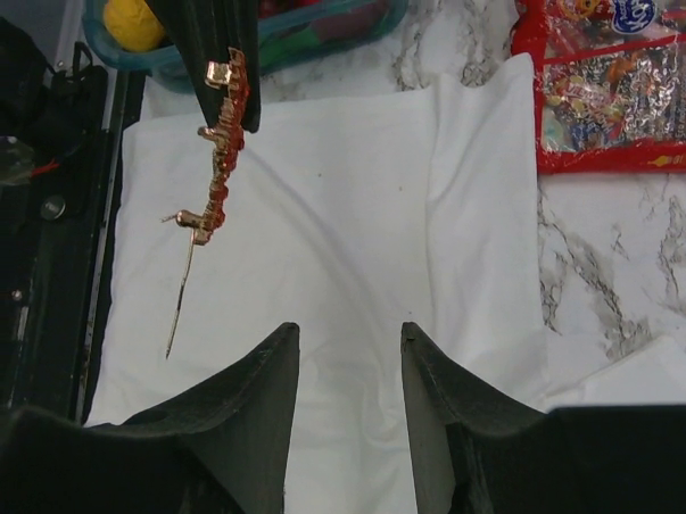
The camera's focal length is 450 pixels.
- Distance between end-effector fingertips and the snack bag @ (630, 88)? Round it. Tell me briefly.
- The snack bag @ (630, 88) lies roughly 38 cm from the fingertips.
